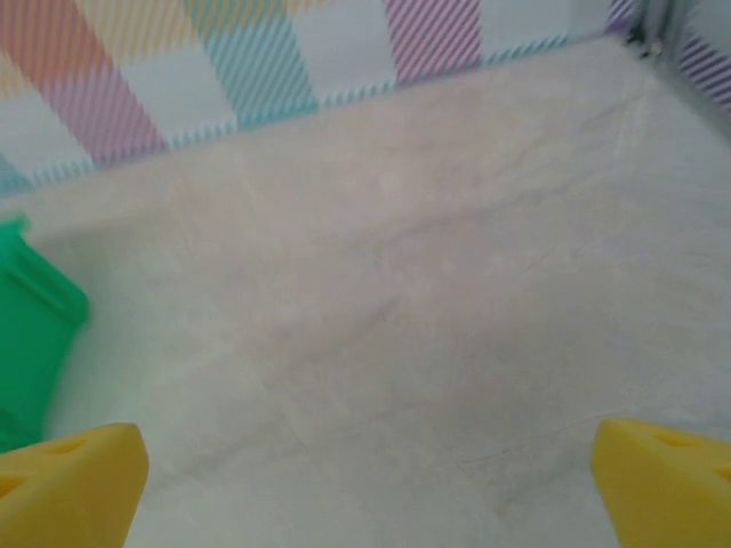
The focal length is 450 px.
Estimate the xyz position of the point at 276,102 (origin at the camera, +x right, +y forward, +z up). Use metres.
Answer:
(-0.088, 0.475, 0.184)

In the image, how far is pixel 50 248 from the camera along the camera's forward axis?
0.398 m

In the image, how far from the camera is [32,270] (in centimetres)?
28.6

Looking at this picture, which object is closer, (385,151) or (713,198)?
(713,198)

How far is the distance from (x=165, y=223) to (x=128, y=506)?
33.3 cm

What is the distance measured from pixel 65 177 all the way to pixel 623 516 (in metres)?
0.596

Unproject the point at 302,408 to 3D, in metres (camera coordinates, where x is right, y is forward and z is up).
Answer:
(-0.032, 0.249, -0.074)

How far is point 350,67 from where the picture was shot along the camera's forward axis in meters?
0.456

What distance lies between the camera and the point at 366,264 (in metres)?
0.304

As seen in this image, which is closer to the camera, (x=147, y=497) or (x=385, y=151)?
(x=147, y=497)

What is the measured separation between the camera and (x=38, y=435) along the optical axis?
27.1cm

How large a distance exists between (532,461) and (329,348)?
4.89 inches

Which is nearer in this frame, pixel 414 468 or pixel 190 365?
pixel 414 468

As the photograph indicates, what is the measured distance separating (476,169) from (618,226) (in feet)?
0.351

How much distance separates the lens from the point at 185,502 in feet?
0.756

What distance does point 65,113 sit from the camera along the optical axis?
0.462 meters

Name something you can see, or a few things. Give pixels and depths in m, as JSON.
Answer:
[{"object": "green bin", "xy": [29, 331], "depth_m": 0.278}]

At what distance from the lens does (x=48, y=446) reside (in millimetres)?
79
